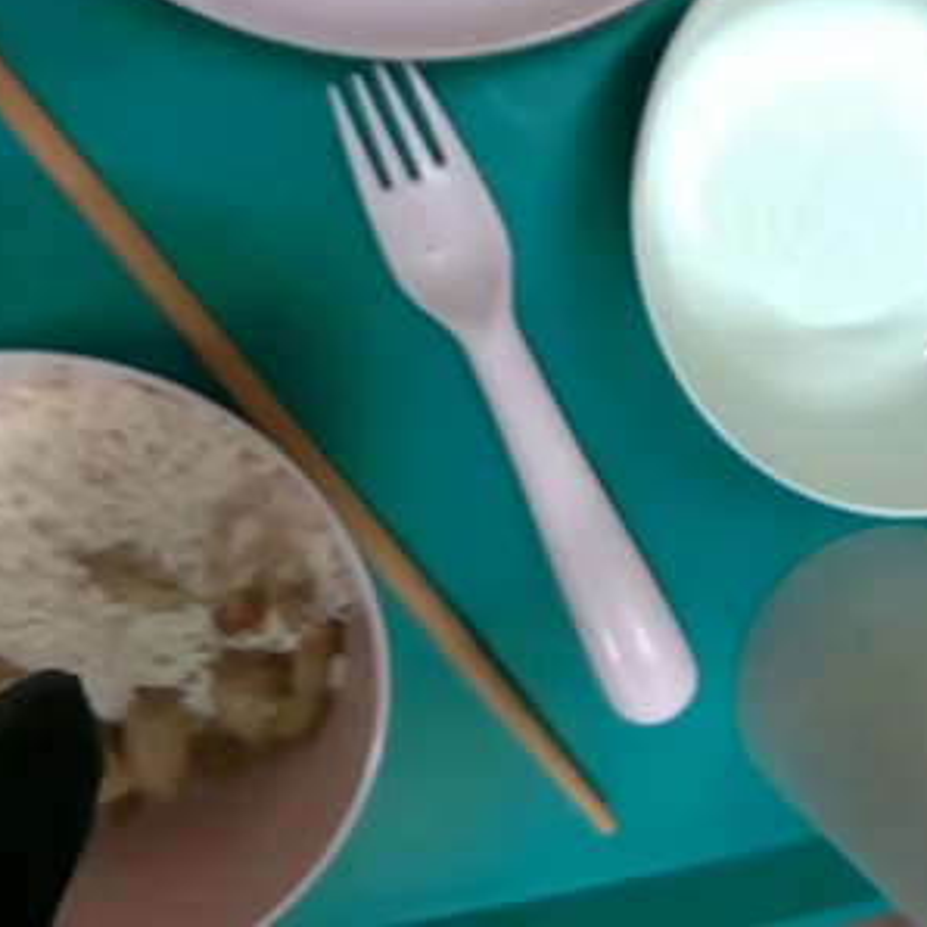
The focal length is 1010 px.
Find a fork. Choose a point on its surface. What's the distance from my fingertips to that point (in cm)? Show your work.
Where the fingertips would meet: pixel (568, 728), depth ≈ 9.5 cm
Fork: pixel (433, 213), depth ≈ 21.7 cm
Ahead = object depth − fingertip depth = 21.7 − 9.5 = 12.2 cm
Right of the fingertips ≈ -3.0 cm
Down from the fingertips ≈ -6.8 cm
Straight-line distance = √(ahead² + right² + down²) = √(12.2² + (-3.0)² + (-6.8)²) = 14.3 cm
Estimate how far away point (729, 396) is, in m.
0.223
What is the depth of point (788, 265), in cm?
23.5
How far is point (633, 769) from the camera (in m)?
0.250
